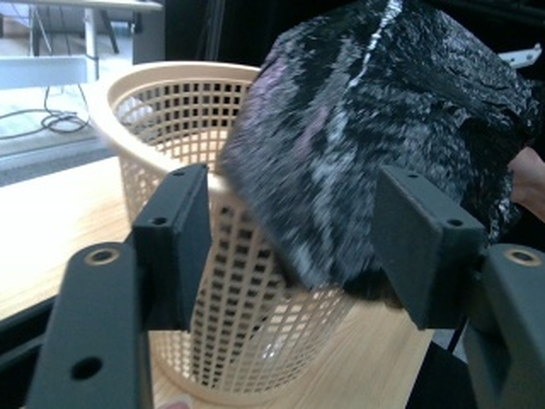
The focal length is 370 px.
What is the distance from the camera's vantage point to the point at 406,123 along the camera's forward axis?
0.199m

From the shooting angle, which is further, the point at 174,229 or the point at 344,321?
the point at 344,321

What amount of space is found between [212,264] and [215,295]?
0.031m

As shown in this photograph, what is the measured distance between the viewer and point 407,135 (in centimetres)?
19.7

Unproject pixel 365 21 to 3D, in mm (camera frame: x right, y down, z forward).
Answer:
(56, -110, 221)

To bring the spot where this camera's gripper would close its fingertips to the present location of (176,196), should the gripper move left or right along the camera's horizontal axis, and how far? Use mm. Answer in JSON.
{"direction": "left", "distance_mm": 28}

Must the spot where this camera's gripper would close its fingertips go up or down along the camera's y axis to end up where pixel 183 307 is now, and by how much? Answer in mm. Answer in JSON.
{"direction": "down", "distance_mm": 28}

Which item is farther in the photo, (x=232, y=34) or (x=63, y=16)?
(x=63, y=16)

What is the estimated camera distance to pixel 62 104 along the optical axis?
7.318 ft

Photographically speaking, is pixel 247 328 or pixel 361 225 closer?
pixel 361 225

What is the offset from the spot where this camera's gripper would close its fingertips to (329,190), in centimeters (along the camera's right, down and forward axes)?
(2.3, -0.2, 6.9)

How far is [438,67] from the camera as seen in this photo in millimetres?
229

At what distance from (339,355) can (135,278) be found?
1.298 feet

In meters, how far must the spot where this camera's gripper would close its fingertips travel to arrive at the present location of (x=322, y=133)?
0.085

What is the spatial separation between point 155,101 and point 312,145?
0.677 feet

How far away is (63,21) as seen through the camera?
2.378 m

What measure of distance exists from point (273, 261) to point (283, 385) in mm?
196

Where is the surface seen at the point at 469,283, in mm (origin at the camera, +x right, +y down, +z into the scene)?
(42, 17, 78)

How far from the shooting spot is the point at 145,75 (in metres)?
0.313

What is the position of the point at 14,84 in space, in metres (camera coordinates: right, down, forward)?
(-1.204, -0.560, 1.705)

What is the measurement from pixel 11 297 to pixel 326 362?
13.61 inches

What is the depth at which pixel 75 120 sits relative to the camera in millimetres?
2116

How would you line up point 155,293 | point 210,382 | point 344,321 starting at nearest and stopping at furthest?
point 155,293 → point 210,382 → point 344,321

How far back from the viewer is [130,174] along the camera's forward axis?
0.213 m

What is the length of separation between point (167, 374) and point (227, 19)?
160.3 centimetres

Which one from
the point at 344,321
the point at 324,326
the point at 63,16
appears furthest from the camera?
the point at 63,16

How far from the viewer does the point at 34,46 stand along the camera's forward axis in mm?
2471
